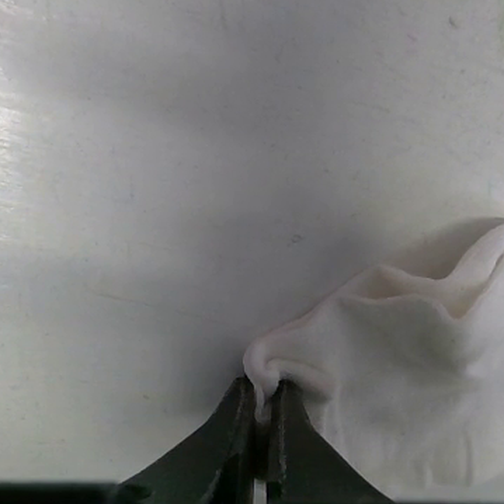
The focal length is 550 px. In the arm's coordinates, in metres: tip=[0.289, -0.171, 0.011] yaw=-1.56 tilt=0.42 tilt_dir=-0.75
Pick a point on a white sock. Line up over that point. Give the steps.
White sock: pixel (461, 367)
Going straight down, the gripper lands at: (263, 380)
Error right in the image ≈ 0.059 m
Error up in the image ≈ -0.004 m
Image right, in the arm's axes = (cos(yaw), sin(yaw)) = (cos(-1.56), sin(-1.56)) = (0.011, -1.000)
Image up, in the arm's axes = (-sin(yaw), cos(yaw)) = (1.000, 0.011)
Move = error right × image right + error up × image up = 0.059 × (0.011, -1.000) + (-0.004) × (1.000, 0.011) = (-0.003, -0.059) m
New position = tip + move = (0.289, -0.171) + (-0.003, -0.059) = (0.286, -0.230) m
Distance to move = √((-0.003)² + (-0.059)²) = 0.059 m
Already lined up (within 0.02 m)? 0.059 ≥ 0.02, so no
